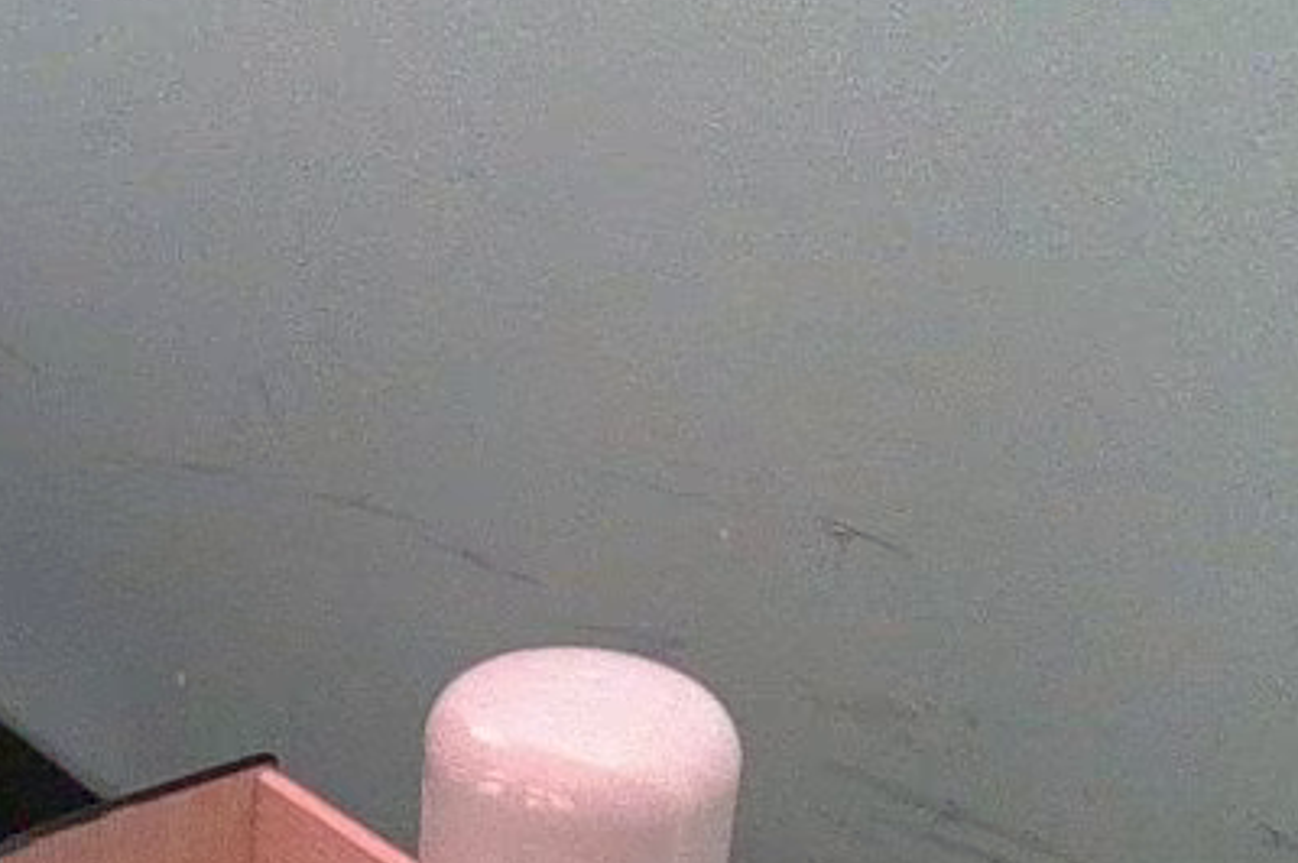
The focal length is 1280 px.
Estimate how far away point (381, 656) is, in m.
0.452
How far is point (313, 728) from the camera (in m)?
0.488
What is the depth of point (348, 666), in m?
0.464
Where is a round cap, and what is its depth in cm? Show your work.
Pixel: (579, 786)
Opposite edges: (424, 812), (728, 828)
Size in pixels = sqrt((728 - 424)^2 + (828 - 812)^2) = 304 px
Physical size: about 3.1 cm
Depth = focal length * physical size / size in pixels = 1280 * 3.1 / 304 = 13.1 cm
